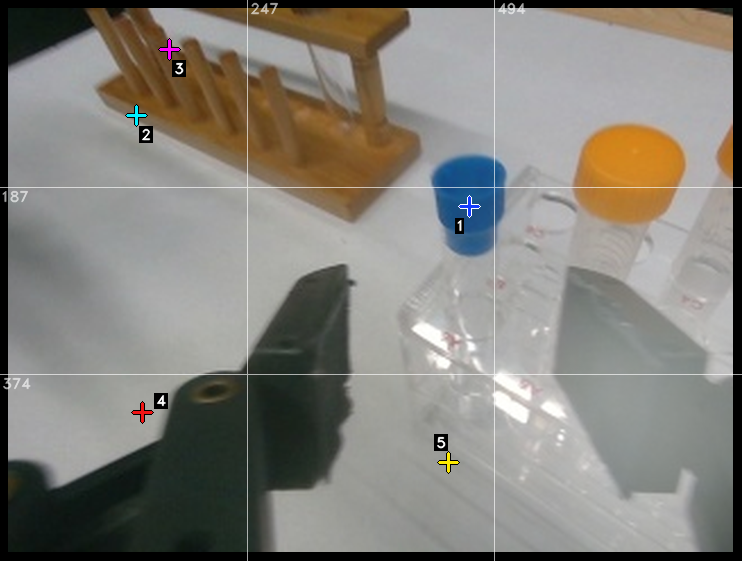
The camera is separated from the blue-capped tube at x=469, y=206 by 10.3 cm.
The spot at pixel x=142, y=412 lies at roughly 21.5 cm from the camera.
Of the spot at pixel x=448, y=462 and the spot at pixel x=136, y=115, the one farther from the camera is the spot at pixel x=136, y=115.
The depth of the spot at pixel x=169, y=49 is 28.7 cm.
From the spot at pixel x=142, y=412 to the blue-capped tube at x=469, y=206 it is 17.8 cm.
